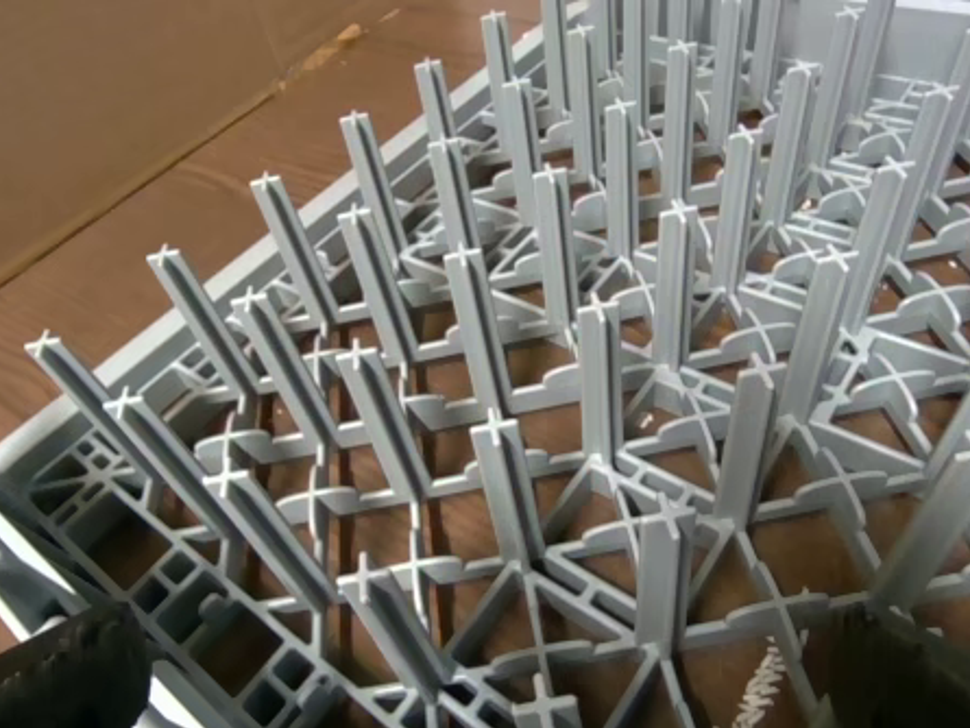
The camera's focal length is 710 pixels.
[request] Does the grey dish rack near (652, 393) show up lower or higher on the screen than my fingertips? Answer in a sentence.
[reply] The grey dish rack near (652, 393) is higher in the picture.
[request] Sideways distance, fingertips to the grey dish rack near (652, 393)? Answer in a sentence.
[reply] To line the gripper up with the grey dish rack near (652, 393), it needs to move 0.069 m to the right.
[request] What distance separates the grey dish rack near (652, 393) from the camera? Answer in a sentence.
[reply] From where the picture was taken, the grey dish rack near (652, 393) is about 0.289 m away.
